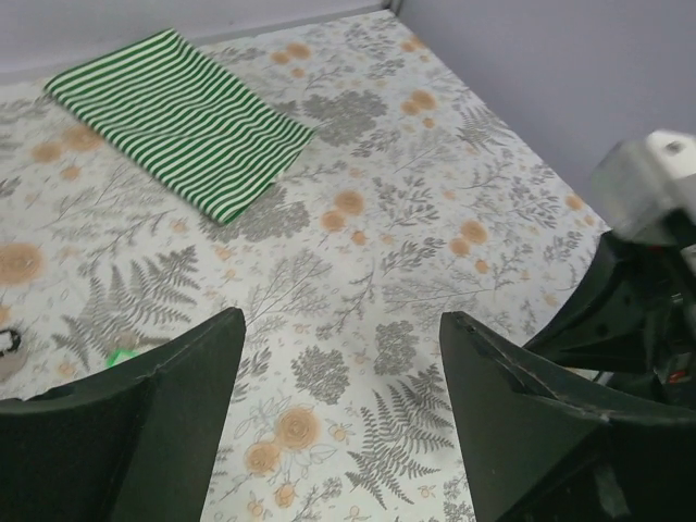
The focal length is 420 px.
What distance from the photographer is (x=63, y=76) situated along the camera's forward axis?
0.508 metres

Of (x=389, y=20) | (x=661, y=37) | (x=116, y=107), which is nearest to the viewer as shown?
(x=116, y=107)

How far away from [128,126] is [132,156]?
0.046m

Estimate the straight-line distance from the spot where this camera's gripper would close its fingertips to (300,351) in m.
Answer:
0.305

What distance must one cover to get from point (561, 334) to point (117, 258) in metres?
0.413

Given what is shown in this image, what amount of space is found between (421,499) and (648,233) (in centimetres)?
33.9

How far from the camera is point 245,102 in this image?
575mm

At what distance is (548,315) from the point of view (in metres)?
0.563

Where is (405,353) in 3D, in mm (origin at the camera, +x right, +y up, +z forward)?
(61, -98, 475)

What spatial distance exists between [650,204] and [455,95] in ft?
2.134

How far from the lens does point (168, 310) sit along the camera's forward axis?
0.423 m

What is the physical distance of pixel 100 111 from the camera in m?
0.505

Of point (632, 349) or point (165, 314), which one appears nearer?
point (632, 349)

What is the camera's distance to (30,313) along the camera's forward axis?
1.263ft

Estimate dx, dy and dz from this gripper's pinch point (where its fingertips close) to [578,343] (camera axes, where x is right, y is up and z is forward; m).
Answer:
(0.143, -0.028, 0.107)

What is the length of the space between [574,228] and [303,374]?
496mm

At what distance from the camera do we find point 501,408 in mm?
93

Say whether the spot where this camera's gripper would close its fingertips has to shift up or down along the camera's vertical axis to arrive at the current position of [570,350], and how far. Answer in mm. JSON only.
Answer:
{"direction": "down", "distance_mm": 36}

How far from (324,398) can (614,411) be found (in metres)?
0.386

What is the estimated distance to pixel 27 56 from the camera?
0.513 m

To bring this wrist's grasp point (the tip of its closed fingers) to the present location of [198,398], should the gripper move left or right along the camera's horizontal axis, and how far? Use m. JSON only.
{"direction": "left", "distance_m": 0.034}

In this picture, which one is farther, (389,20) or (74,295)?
(389,20)

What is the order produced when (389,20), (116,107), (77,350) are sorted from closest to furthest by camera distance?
(77,350) < (116,107) < (389,20)

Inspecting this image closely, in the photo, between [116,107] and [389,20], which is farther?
[389,20]

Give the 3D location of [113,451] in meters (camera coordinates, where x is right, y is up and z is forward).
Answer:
(-0.038, -0.030, 0.068)

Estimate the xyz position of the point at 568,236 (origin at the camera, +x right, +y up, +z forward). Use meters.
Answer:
(0.338, 0.047, 0.653)

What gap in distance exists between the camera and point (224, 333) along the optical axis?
127mm
